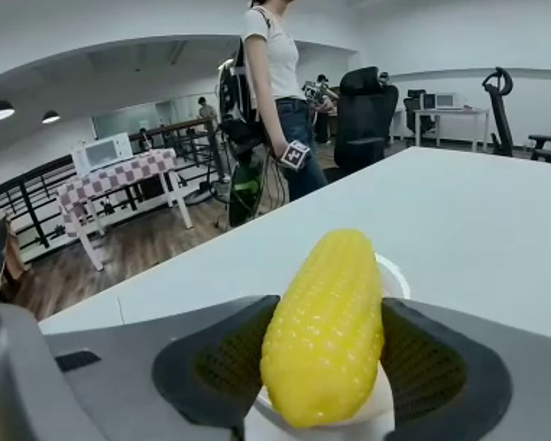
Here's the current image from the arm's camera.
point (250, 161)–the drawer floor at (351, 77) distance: Not found
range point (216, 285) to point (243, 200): 36.6 inches
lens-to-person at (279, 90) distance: 32.4 inches
